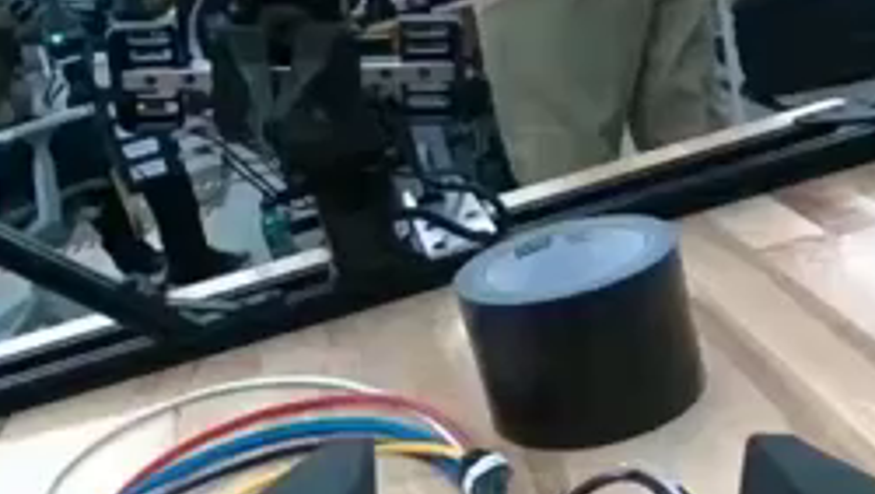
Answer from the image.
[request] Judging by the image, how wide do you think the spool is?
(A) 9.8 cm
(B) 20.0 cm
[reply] (A)
